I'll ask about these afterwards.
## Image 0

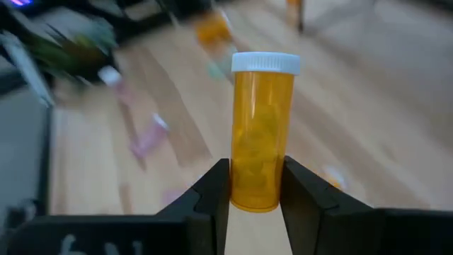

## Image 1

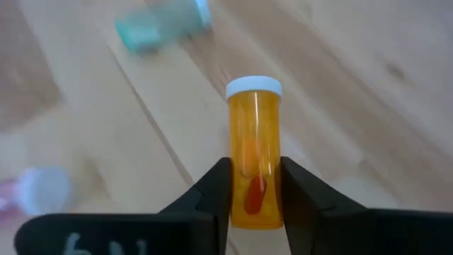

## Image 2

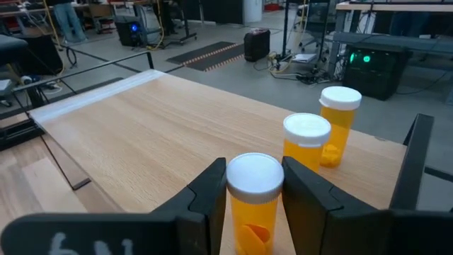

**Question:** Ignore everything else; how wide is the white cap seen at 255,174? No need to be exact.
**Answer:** approx. 23 millimeters

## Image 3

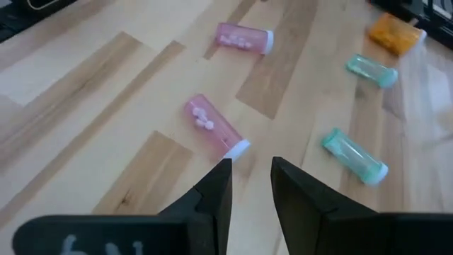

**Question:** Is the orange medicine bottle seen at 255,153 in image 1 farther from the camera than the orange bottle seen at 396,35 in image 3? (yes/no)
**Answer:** no

